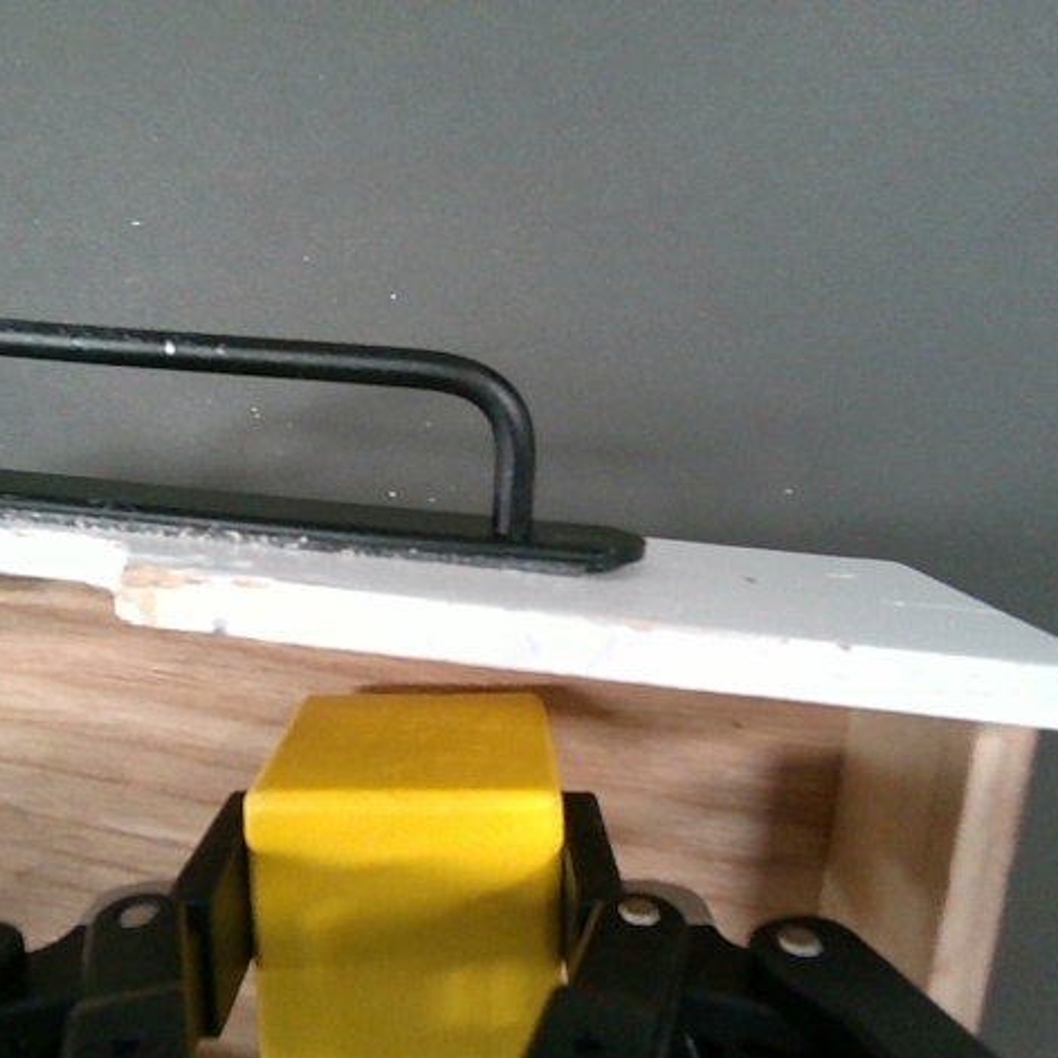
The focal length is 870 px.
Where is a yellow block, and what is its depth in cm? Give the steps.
Location: (403, 814)
Edges: (252, 885), (560, 885)
Size in the image = 560 - 252 = 308 px
Physical size ≈ 4.5 cm
Distance from the camera = focal length * physical size / size in the image = 870 * 4.5 / 308 = 12.7 cm
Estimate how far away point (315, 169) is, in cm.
28.7
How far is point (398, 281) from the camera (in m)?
0.292
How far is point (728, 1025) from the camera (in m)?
0.102
